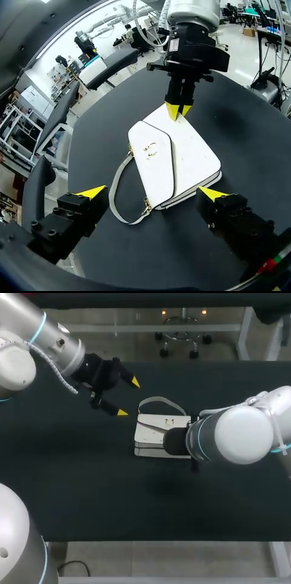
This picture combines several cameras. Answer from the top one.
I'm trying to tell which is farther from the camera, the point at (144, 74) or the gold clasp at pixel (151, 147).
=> point at (144, 74)
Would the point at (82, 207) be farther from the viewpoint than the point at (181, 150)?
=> no
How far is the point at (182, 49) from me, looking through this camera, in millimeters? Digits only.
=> 148
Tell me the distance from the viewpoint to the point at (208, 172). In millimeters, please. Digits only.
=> 170
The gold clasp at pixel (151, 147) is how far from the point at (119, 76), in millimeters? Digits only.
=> 3546
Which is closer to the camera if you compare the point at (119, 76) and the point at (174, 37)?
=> point at (174, 37)
